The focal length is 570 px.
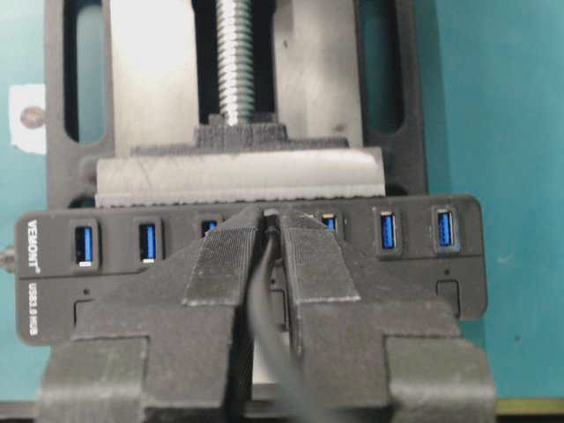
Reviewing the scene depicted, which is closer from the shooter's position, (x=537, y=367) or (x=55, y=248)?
(x=55, y=248)

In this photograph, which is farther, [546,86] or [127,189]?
[546,86]

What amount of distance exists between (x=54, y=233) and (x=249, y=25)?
0.10m

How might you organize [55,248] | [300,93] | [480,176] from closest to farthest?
[55,248], [300,93], [480,176]

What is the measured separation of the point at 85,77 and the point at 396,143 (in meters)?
0.14

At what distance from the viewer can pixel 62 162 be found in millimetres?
232

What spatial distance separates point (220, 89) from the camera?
21.2cm

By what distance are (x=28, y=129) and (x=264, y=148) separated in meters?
0.11

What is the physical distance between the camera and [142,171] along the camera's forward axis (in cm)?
19.7

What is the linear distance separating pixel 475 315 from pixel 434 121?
98mm

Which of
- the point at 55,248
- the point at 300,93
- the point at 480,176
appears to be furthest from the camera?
the point at 480,176

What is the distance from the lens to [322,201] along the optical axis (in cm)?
20.1

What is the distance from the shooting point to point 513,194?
0.871 ft

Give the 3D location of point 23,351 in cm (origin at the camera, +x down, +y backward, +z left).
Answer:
(5.6, -23.8, 10.6)

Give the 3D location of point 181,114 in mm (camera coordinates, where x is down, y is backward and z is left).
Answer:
(-39, -216, 37)

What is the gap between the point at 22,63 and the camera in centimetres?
24.3

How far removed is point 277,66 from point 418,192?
3.13 inches

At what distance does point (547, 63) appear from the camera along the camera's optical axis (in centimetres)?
26.9

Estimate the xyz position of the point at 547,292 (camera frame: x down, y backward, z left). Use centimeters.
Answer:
(3.5, -26.7, -12.6)

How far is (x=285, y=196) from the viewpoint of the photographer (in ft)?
0.66

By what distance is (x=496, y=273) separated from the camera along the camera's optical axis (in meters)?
0.26

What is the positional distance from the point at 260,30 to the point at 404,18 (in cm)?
6.7

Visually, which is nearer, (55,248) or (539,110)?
(55,248)
